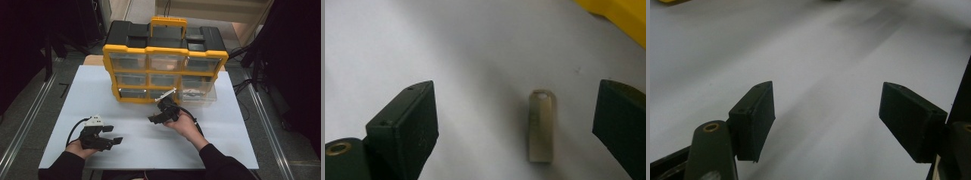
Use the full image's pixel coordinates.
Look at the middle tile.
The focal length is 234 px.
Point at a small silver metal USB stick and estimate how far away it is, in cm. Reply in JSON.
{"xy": [541, 127], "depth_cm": 12.5}
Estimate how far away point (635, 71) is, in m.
0.127
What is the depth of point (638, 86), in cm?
12.4
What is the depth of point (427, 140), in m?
0.089
